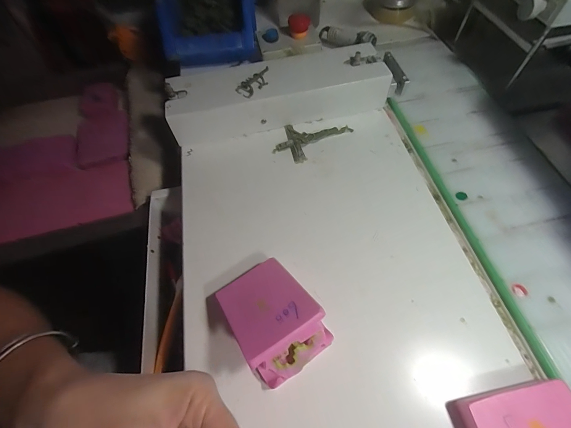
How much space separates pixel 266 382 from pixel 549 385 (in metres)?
0.19

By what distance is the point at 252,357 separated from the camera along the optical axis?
0.588ft

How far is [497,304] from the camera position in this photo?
0.24 metres

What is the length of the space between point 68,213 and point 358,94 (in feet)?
1.69

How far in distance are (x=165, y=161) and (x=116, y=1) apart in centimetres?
53.4

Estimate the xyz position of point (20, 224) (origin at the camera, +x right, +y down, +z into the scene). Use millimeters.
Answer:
(-452, 19, 502)

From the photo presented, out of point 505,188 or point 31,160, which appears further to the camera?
point 31,160

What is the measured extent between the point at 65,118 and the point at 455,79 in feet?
2.19

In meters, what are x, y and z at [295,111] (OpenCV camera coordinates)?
(0.012, -0.118, 0.340)

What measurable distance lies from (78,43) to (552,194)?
1179 millimetres

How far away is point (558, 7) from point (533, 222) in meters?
0.20

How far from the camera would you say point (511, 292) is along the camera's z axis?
0.782 ft

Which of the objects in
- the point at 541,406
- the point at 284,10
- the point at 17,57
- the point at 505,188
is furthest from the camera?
the point at 17,57

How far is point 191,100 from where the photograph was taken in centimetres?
32.0

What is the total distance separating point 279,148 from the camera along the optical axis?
1.101 feet

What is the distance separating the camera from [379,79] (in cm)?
32.8

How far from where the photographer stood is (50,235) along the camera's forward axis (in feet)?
1.24

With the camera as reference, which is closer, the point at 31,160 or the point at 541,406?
the point at 541,406

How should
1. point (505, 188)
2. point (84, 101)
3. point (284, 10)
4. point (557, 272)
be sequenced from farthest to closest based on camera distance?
point (84, 101) > point (284, 10) > point (505, 188) > point (557, 272)

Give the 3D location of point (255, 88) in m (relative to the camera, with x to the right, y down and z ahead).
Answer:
(-0.034, -0.140, 0.327)

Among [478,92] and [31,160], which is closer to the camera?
[478,92]

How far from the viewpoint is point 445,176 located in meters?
0.30

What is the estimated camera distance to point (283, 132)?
0.36m
